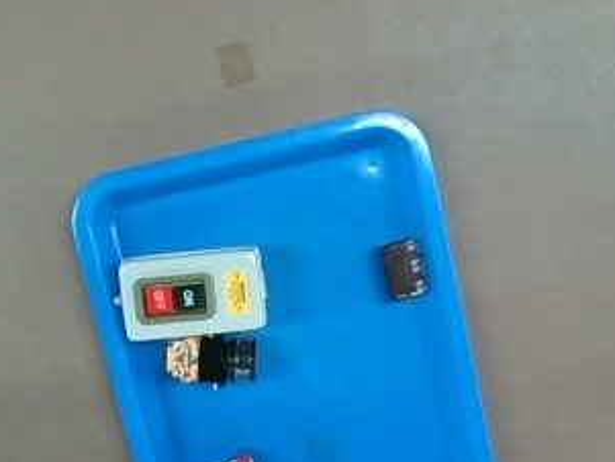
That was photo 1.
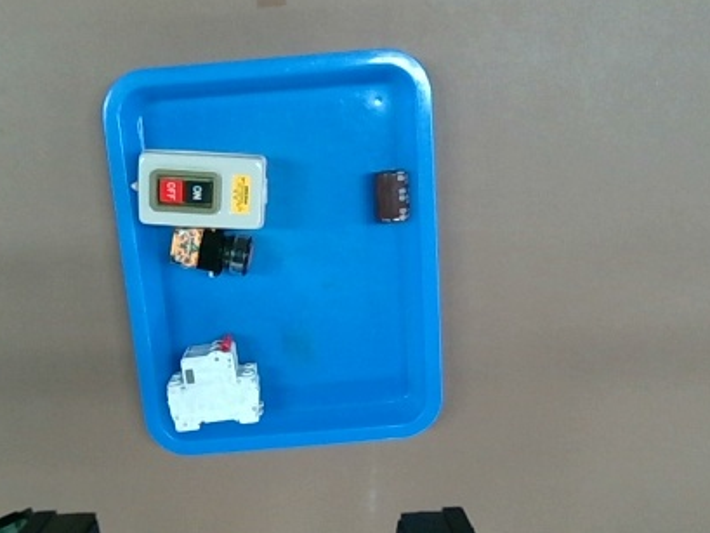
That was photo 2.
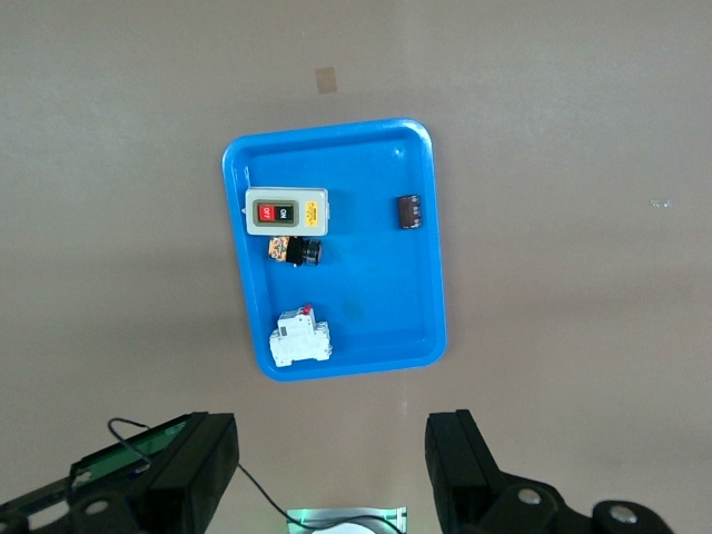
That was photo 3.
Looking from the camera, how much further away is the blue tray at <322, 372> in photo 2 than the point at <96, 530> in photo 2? 0.468 m, approximately.
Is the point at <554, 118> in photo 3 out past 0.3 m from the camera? Yes.
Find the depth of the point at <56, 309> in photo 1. Estimated at 0.595 m.
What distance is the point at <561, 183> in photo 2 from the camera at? That's 0.602 m.
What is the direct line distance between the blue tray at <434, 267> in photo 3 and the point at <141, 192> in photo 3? Estimated: 0.400 m.
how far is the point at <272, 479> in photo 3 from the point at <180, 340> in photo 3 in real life 0.264 m
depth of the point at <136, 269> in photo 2 Maybe 0.546 m.
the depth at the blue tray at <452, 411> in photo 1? 0.604 m or so.
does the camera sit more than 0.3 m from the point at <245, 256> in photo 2 Yes.
